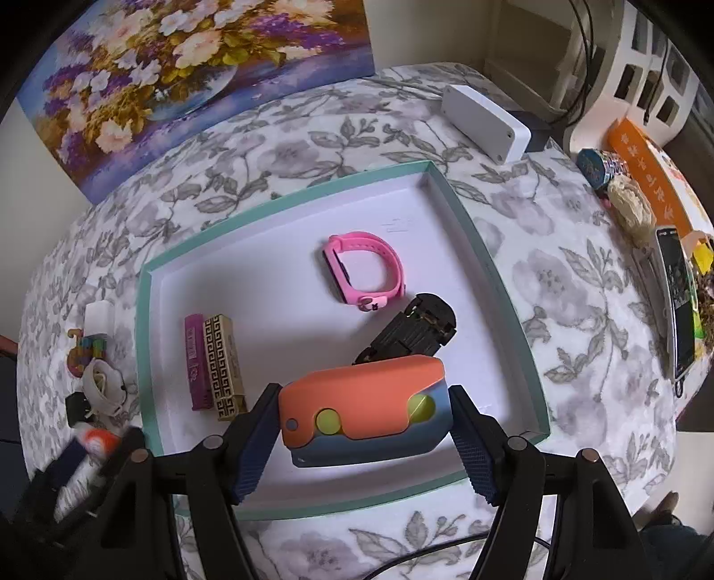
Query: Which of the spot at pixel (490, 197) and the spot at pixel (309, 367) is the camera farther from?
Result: spot at pixel (490, 197)
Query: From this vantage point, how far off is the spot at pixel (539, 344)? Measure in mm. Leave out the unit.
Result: 177
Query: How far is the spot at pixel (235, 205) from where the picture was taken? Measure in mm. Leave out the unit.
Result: 245
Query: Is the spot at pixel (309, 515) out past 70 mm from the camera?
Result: Yes.
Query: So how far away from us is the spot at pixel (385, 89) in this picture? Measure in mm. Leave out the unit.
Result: 288
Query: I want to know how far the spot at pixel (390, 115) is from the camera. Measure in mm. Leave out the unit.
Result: 263
